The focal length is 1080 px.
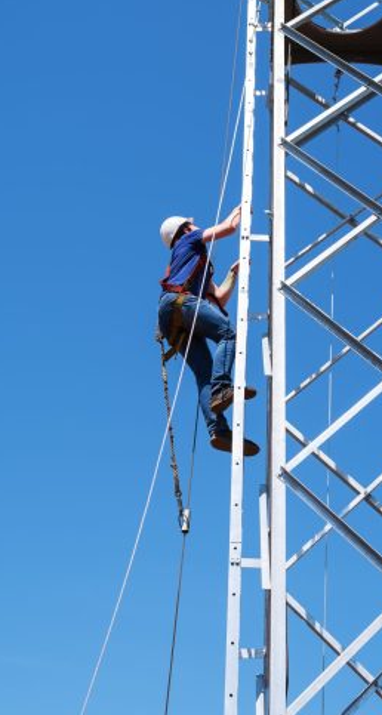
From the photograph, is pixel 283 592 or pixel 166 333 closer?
pixel 283 592

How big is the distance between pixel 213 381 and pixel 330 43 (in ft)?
10.7

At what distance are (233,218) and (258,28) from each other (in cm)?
158

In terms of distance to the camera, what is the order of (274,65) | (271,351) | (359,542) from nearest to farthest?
(359,542) < (271,351) < (274,65)

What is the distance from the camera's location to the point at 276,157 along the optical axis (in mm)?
7562

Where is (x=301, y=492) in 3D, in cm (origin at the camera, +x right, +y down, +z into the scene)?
(62, 76, 606)

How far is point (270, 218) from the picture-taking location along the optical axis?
791 cm

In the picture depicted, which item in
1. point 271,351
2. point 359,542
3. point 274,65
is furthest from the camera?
point 274,65

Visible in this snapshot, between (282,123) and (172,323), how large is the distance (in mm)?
1824

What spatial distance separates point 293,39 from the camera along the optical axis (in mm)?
8130

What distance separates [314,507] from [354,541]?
310mm

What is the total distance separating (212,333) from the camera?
8.42 m

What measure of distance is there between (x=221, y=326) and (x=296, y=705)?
356 cm

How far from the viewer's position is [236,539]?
248 inches

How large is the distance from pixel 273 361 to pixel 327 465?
2.63ft

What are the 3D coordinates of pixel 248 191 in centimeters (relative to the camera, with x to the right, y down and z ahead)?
(40, -117, 772)

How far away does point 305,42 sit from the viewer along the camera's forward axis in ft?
26.4

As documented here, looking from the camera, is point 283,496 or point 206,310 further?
point 206,310

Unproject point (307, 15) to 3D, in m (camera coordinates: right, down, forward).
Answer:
(0.88, -2.59, 8.31)

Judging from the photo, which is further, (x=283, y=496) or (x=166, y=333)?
(x=166, y=333)

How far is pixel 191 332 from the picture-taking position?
326 inches

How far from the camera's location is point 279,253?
23.3 ft

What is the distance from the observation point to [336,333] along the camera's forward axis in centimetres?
659
